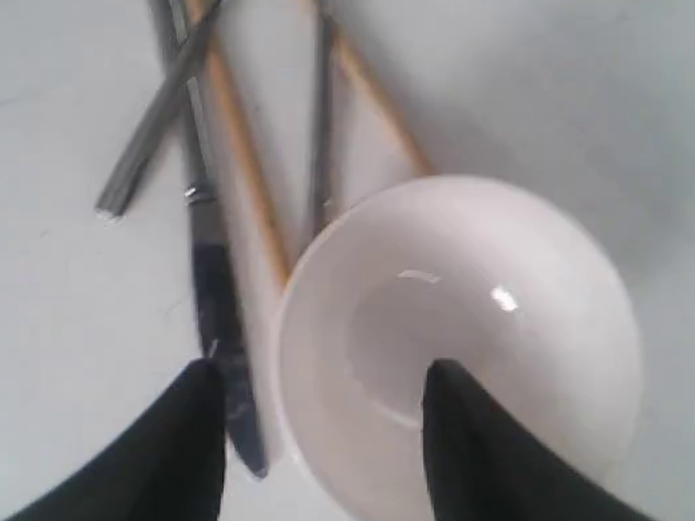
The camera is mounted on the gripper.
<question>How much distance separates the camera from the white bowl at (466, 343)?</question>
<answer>9.2 inches</answer>
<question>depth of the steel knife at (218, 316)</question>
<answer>8.8 inches</answer>
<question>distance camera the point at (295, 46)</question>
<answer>9.3 inches</answer>
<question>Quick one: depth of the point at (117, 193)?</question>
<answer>8.6 inches</answer>
